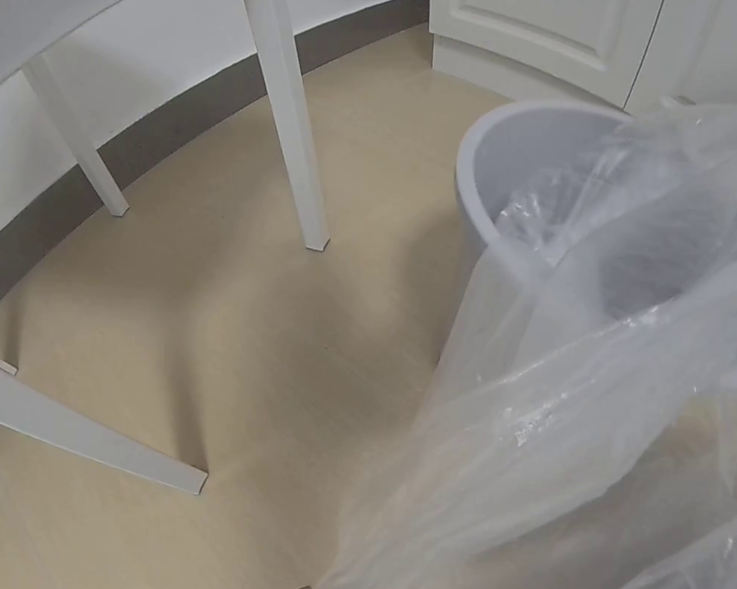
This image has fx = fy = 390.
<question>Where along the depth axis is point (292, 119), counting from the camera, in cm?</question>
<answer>approximately 36.7 centimeters</answer>
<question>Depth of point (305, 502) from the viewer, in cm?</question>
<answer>approximately 32.6 centimeters</answer>
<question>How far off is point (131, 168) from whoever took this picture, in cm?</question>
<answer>approximately 62.6 centimeters</answer>
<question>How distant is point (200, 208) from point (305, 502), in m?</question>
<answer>approximately 0.468 meters</answer>
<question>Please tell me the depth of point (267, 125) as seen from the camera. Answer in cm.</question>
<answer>approximately 71.8 centimeters</answer>
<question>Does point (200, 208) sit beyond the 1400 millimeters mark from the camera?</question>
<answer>nope</answer>
